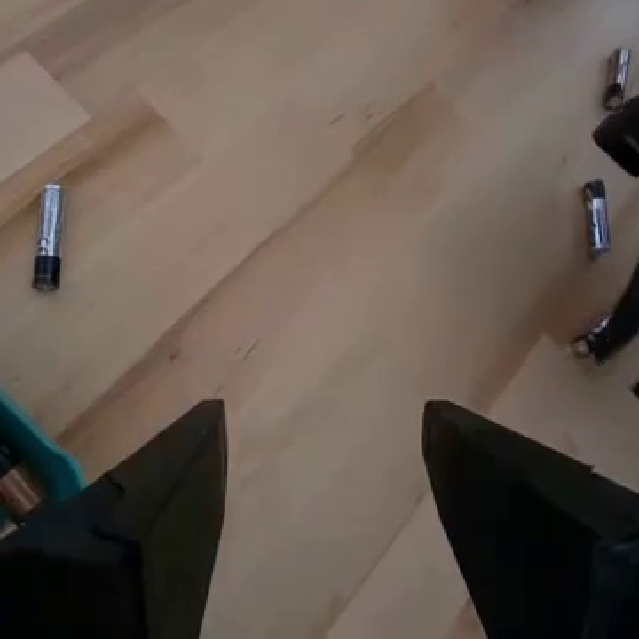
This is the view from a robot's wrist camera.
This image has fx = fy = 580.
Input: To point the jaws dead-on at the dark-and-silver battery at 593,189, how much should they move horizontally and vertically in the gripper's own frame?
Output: 17.7 cm to the right; 1.6 cm up
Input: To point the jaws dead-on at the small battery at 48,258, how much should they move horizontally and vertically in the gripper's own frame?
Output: 10.0 cm to the left; 0.2 cm up
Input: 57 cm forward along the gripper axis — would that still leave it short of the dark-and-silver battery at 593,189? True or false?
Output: false
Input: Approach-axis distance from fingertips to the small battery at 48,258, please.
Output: 12.8 cm
